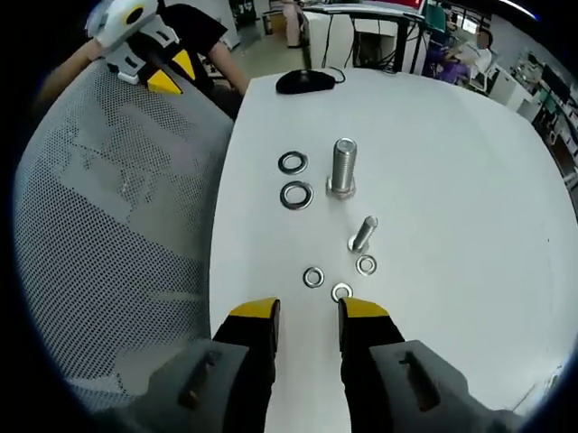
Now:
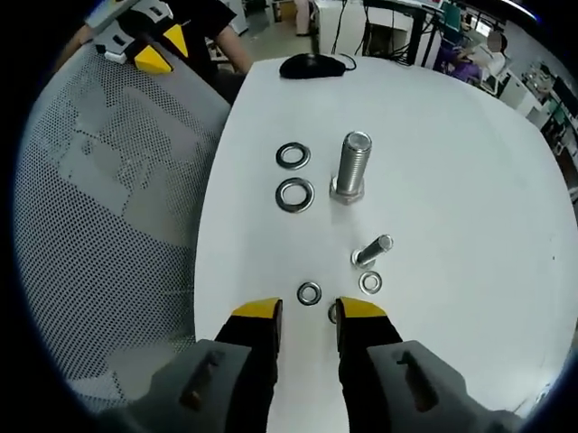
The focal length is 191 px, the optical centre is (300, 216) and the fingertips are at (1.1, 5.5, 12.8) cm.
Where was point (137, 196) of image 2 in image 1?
[141, 209]
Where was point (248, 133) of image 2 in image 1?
[252, 146]
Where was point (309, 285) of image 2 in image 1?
[312, 270]
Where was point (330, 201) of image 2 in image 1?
[327, 199]
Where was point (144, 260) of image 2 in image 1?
[150, 265]
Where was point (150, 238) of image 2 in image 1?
[156, 245]
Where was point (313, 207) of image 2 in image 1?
[313, 205]
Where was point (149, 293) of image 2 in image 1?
[156, 296]
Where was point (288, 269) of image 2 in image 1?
[293, 258]
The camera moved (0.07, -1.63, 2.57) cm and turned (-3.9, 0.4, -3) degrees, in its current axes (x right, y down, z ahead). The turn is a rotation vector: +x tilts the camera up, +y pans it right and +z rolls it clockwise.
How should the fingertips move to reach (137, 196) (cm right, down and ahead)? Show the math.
Match in image 1: (141, 209)
Lens distortion: too large to triangulate
Depth ≈ 13.7 cm
Right of the camera ≈ -16.1 cm
Down from the camera ≈ -2.0 cm
From the fingertips = (right, down, depth) − fingertips = (-16.1, -2.0, 13.7) − (1.1, 5.5, 12.8) = (-17.2, -7.5, 0.9) cm
Is that point where the fingertips would close? no
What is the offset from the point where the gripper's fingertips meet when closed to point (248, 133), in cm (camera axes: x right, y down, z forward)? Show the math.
Match in image 1: (252, 146)
Lens distortion: small
With the camera's turn undone = (252, 146) rotated by (3.9, -0.4, 3) degrees = (253, 128)
Disparity in x = 253 − 248 = 5 px, too small to triangulate
Depth ≈ 21.3 cm
Right of the camera ≈ -6.3 cm
Down from the camera ≈ -10.2 cm
From the fingertips = (right, down, depth) − fingertips = (-6.3, -10.2, 21.3) − (1.1, 5.5, 12.8) = (-7.4, -15.7, 8.5) cm
Is that point where the fingertips would close? no
